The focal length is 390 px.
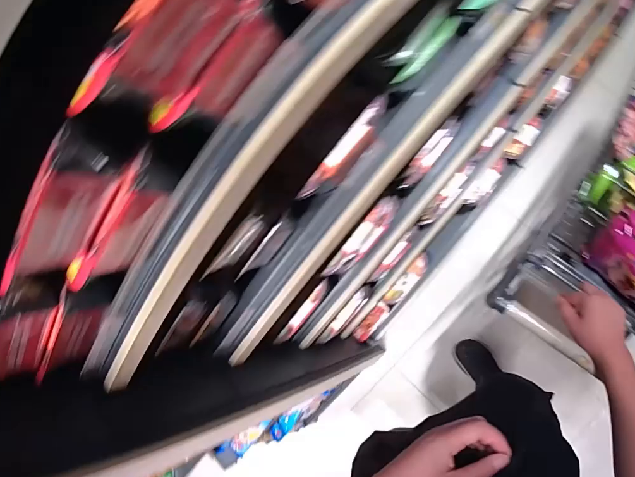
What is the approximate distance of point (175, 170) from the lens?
35.9 centimetres

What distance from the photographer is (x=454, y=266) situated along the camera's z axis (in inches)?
54.35

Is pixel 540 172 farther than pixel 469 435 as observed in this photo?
Yes

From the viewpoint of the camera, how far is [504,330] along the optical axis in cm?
134.3

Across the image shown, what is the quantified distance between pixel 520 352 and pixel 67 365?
1.485 m

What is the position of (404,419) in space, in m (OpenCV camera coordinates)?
(0.361, 0.747, 1.463)

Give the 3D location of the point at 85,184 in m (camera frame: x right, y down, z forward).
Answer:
(-0.201, -0.053, 0.293)

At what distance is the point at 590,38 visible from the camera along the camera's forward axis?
0.968m

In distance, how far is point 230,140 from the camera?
0.397 m

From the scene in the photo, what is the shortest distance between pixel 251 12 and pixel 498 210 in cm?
126.1

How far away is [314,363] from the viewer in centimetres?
104.0

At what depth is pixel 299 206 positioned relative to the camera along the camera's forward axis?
0.676 metres

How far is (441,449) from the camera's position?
13.42 inches

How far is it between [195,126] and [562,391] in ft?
5.526

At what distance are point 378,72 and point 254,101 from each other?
0.834 ft

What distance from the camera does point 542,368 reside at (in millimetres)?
1326

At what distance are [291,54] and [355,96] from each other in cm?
21.1

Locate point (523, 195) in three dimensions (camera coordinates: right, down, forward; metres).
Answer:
(0.768, -0.180, 1.318)

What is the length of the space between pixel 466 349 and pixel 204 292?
3.447 ft

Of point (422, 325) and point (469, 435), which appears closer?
point (469, 435)
